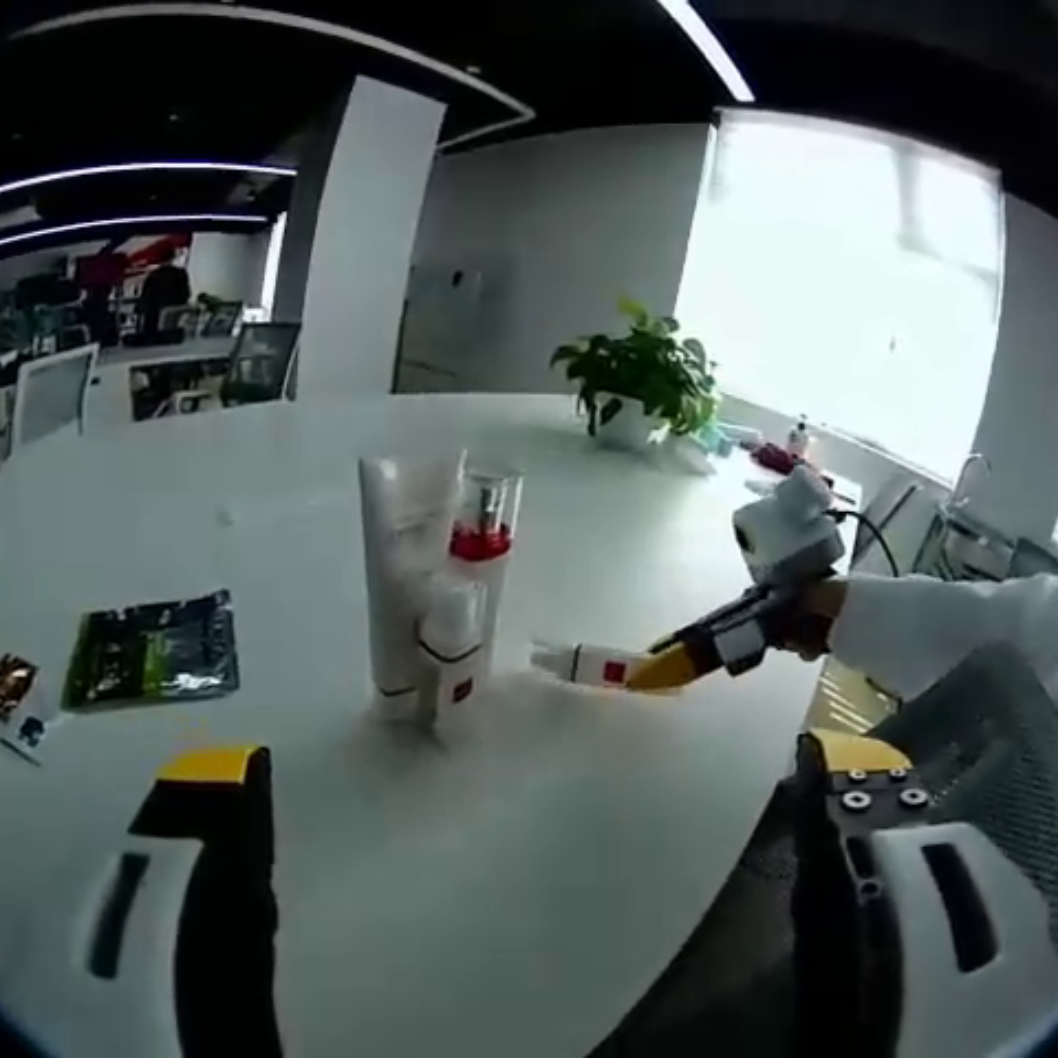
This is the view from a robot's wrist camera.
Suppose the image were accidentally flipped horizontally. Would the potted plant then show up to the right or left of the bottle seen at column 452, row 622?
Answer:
left
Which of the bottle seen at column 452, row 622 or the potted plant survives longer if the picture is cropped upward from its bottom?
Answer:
the potted plant
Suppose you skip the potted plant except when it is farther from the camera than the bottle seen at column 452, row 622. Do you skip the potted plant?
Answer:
no
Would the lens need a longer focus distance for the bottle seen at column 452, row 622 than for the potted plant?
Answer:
no
